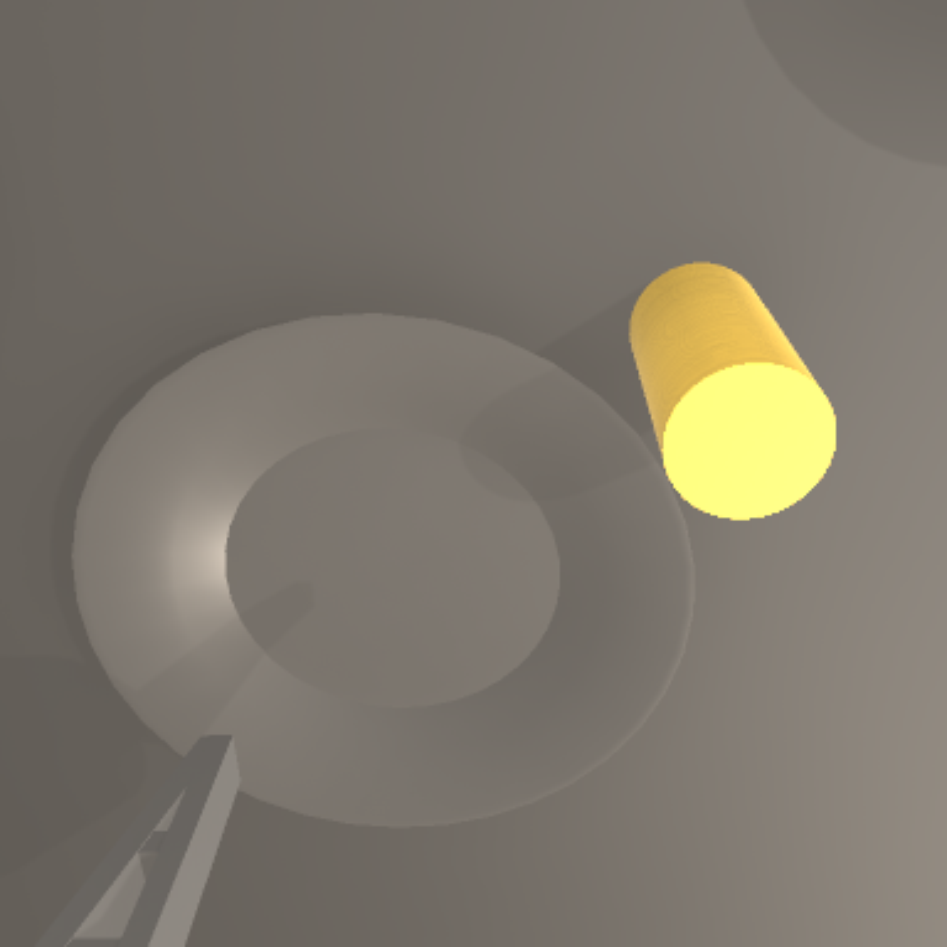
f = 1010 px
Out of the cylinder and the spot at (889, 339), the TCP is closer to the cylinder.
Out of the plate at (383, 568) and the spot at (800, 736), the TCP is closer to the plate at (383, 568).
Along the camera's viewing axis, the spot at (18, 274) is 26.9 cm out.
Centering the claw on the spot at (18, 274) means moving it 14.6 cm to the left and 1.5 cm up.
